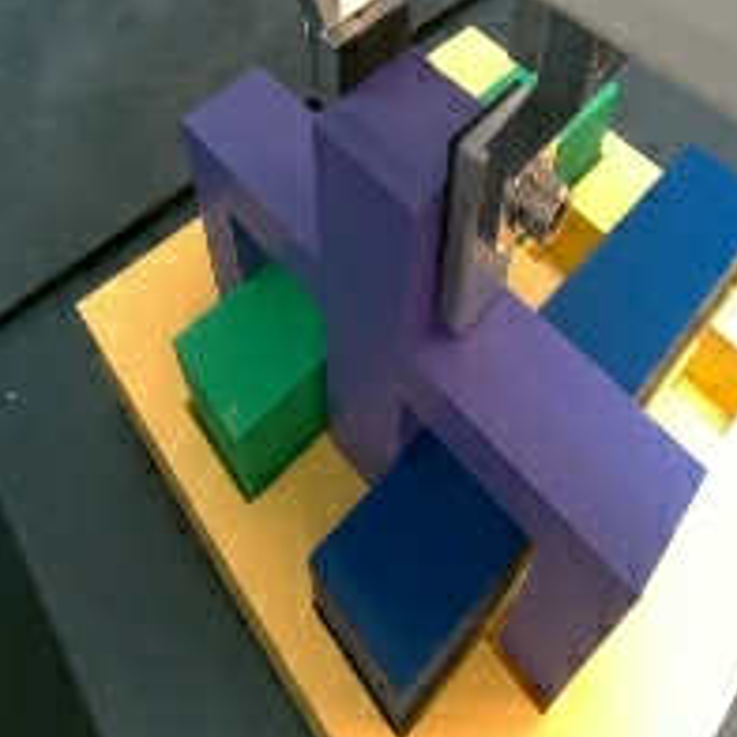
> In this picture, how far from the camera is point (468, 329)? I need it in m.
0.139
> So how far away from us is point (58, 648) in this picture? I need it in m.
0.224
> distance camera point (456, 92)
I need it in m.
0.130
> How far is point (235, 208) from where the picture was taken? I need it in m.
0.177
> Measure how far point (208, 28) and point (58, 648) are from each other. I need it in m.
0.251
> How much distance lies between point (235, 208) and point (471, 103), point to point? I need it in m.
0.080
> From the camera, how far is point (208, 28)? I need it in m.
0.333
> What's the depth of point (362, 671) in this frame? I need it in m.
0.166
